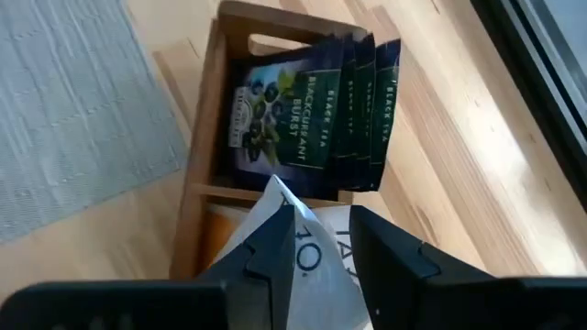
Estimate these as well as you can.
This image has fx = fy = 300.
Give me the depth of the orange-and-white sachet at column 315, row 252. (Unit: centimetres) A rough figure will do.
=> Approx. 11 centimetres.
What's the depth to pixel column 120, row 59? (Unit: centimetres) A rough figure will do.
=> Approx. 18 centimetres.
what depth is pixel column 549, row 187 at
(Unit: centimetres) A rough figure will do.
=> Approx. 23 centimetres.
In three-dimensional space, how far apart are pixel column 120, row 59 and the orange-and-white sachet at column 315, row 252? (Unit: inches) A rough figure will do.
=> Approx. 6 inches.
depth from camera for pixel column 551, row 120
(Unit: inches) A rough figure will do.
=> Approx. 9 inches.
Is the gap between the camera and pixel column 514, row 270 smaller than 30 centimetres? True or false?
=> True.
